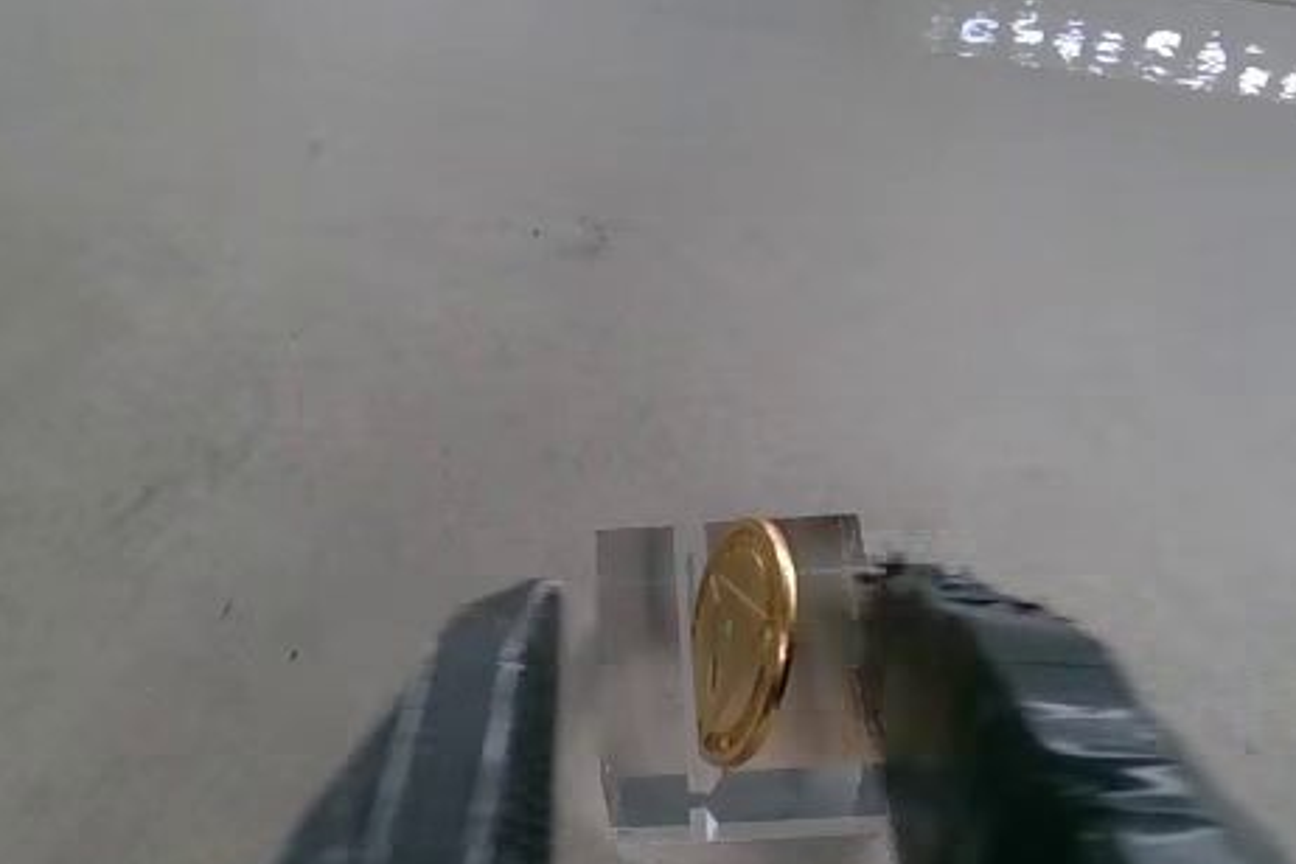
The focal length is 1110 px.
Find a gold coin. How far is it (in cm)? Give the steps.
Position in the image: (744, 612)
Edge pixels: (744, 523), (744, 761)
Apparent size = 761 - 523 = 238 px
True size ≈ 2.2 cm
Distance from the camera = focal length * true size / apparent size = 1110 * 2.2 / 238 = 10.3 cm
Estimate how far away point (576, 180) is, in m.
0.183
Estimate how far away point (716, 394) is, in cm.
15.1
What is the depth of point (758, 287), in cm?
16.4
